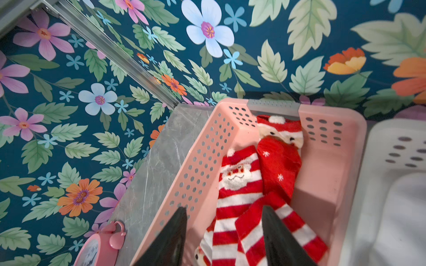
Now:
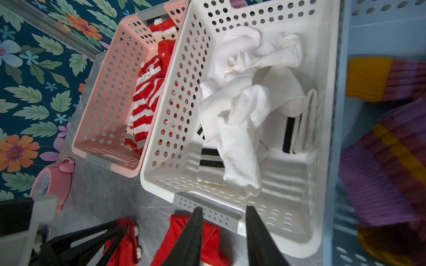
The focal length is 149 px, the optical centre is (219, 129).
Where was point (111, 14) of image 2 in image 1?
[206, 83]
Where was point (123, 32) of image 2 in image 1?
[220, 113]
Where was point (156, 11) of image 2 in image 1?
[279, 109]
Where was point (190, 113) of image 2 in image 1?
out of view
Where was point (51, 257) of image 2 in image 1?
out of view
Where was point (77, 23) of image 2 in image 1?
[169, 81]
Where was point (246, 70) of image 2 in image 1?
out of view
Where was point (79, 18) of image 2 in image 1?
[173, 78]
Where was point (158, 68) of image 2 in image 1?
[257, 173]
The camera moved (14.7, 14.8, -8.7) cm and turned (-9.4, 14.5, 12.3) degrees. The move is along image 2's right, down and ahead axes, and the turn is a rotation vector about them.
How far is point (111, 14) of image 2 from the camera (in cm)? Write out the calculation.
In image 1: (206, 83)
Lens distortion: small, but non-square pixels can throw off triangulation
Depth: about 39.7 cm
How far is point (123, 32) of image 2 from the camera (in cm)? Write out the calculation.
In image 1: (220, 113)
Lens distortion: small, but non-square pixels can throw off triangulation
Depth: about 34.7 cm
